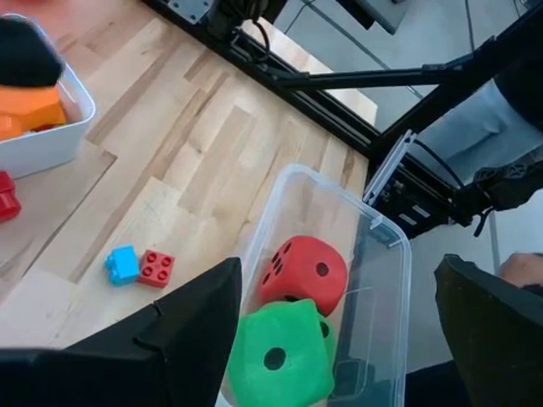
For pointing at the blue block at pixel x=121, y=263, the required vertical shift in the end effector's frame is down.
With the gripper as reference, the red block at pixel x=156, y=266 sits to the left.
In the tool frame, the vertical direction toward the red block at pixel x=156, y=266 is down.
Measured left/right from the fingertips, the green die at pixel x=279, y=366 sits 1.2 inches left.
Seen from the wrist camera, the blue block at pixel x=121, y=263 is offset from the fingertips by 7.6 inches left.
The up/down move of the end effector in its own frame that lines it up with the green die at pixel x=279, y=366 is 6.3 inches down.
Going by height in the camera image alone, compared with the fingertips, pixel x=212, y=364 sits lower.
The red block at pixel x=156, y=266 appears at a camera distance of 15.5 inches.
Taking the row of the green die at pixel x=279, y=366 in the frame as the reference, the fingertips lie above it.
